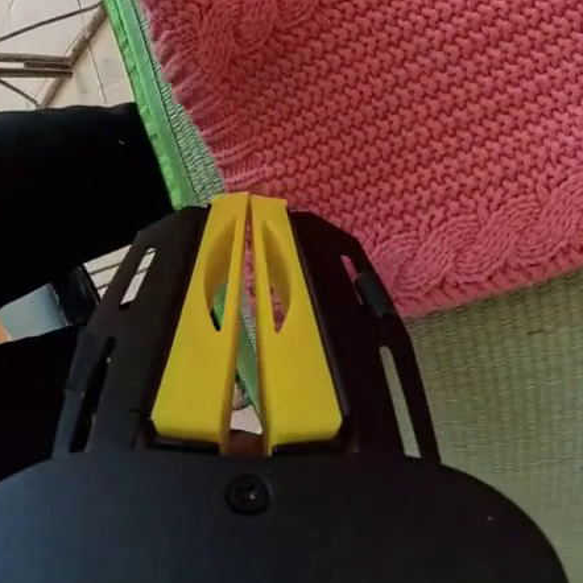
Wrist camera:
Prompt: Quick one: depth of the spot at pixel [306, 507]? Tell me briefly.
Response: It's 5.2 cm away.

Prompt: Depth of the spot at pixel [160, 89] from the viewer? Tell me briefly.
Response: Its depth is about 22.7 cm.

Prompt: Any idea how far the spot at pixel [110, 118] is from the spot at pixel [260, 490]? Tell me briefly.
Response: Somewhere around 43.5 cm.

